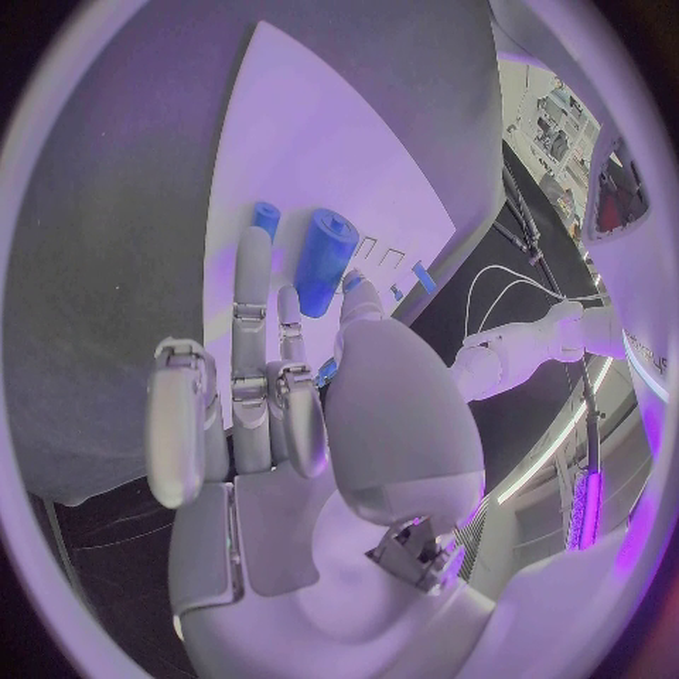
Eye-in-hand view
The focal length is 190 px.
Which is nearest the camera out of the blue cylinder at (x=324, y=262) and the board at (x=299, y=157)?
The board
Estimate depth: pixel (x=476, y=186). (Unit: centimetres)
Around 23 centimetres
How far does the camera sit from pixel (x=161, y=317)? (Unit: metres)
Around 0.10 metres
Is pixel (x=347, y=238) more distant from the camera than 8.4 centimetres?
Yes
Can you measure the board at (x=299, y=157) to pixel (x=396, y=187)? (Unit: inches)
Around 4 inches
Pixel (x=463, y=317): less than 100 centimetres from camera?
Yes
